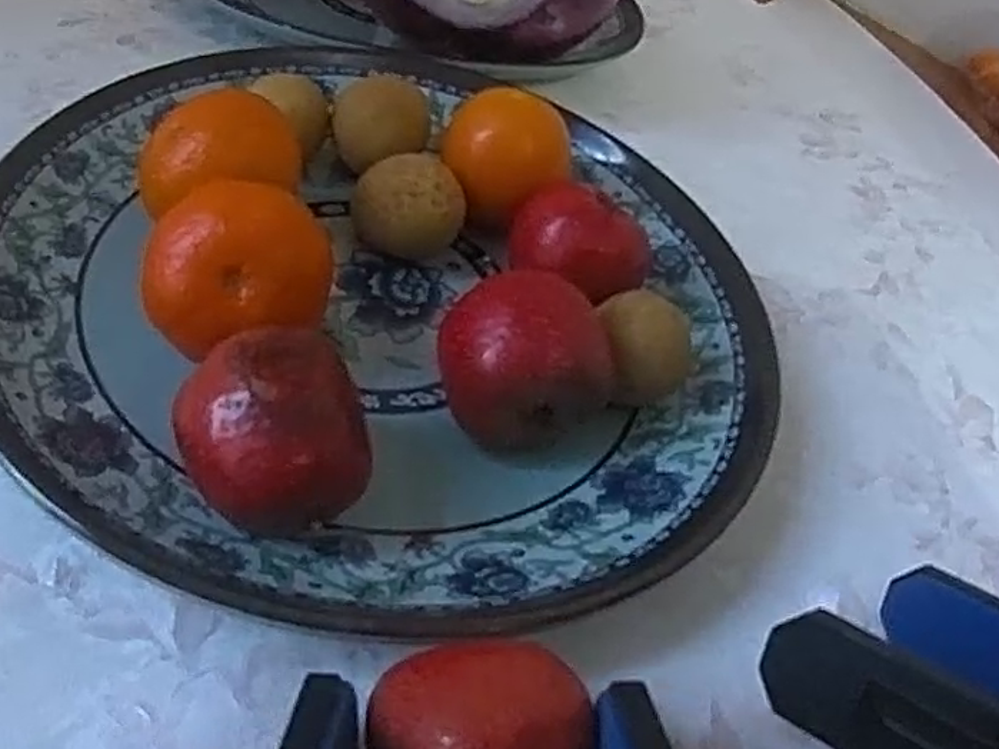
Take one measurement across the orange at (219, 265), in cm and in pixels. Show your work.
Actual size ≈ 3.5 cm
Endpoints: (140, 290), (328, 233)
Size in pixels = √((328 - 140)² + (290 - 233)²) = 196 px
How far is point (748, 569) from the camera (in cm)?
17.0
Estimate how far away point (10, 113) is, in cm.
20.7
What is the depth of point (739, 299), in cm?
19.5
